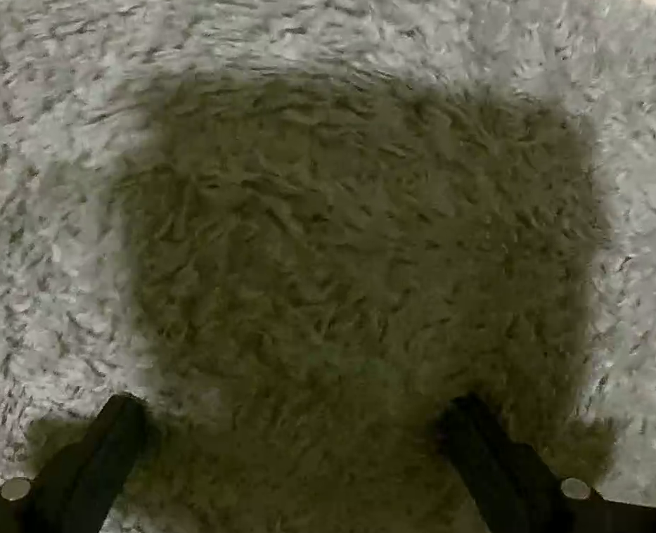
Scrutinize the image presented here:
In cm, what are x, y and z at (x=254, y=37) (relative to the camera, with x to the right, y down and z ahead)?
(-2.2, -7.2, 11.9)

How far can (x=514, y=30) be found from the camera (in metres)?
0.123

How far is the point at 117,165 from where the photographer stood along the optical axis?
0.116m

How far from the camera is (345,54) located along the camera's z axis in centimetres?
12.0

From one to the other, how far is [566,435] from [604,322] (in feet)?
0.143

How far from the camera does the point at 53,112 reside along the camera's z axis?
0.380 ft

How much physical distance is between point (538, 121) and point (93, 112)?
0.146 meters

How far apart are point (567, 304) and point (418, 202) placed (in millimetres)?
63

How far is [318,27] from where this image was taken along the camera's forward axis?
0.119 meters

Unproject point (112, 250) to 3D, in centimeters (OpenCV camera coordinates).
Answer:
(-6.5, -0.5, 11.7)

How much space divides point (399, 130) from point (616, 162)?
87 millimetres

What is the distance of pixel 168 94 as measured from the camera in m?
0.118

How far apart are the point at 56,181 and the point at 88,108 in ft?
0.086

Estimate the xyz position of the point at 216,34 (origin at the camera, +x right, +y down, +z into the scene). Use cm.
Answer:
(-3.4, -7.4, 11.9)

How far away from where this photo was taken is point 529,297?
12.7 cm

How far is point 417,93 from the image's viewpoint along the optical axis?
122 mm

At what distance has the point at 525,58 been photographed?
0.125m

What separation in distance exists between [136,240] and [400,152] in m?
0.082
